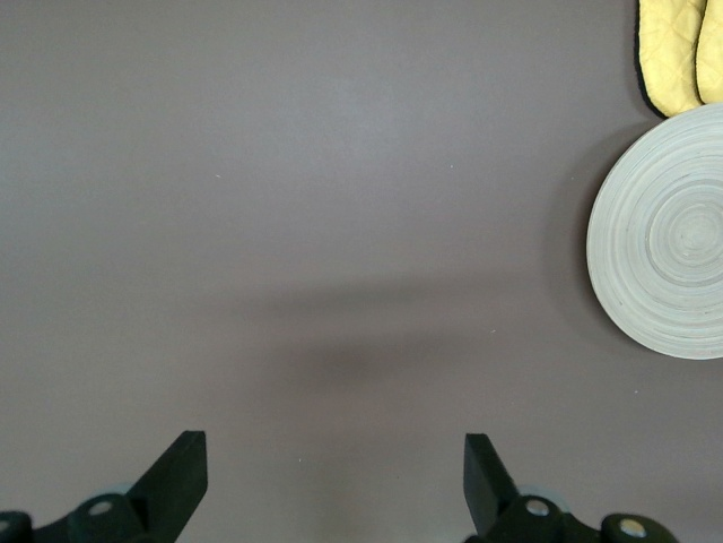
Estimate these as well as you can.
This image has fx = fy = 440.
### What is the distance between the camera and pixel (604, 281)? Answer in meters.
approx. 0.520 m

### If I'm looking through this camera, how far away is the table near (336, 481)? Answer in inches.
approx. 23.5 in

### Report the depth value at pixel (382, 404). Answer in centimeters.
approx. 57.6 cm

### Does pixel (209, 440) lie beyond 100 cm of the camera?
no

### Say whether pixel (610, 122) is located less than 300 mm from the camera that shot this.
no

